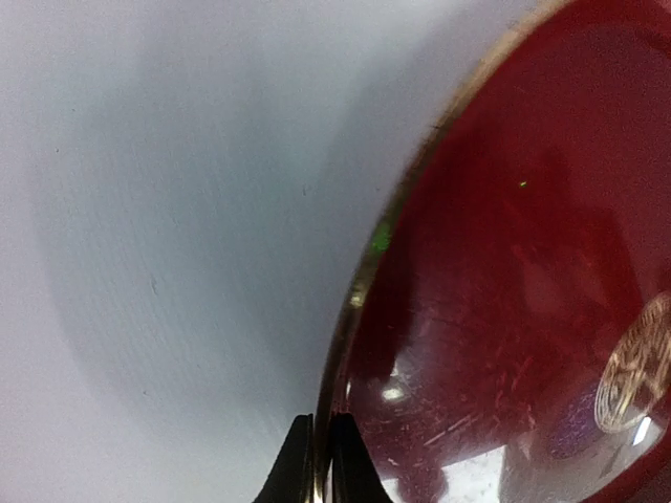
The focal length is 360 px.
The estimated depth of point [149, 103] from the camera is 0.084 m.
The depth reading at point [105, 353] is 0.100 m.
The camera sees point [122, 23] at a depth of 0.078 m.
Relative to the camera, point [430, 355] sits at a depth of 0.100 m.
